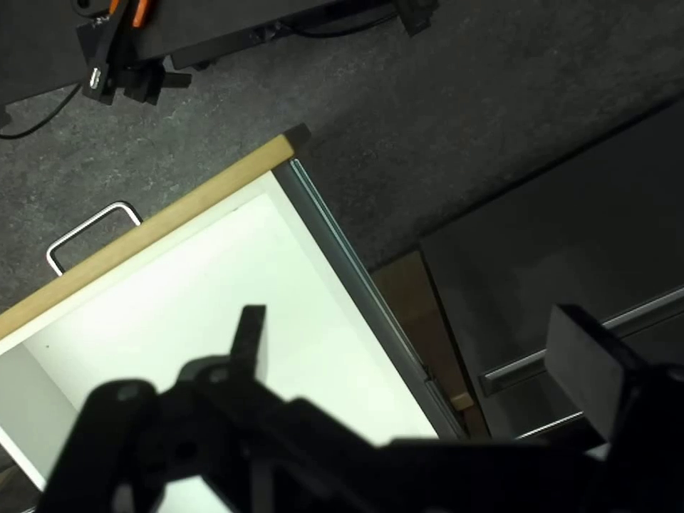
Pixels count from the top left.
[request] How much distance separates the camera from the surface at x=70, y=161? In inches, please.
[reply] Roughly 49.0 in.
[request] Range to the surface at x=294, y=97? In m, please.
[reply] Roughly 1.185 m.
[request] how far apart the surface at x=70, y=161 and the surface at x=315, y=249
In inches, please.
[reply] Roughly 41.8 in.
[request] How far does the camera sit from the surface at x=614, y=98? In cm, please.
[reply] Roughly 116.9 cm.
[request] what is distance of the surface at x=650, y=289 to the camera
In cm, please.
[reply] Roughly 58.8 cm.
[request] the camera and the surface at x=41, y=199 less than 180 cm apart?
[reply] Yes.
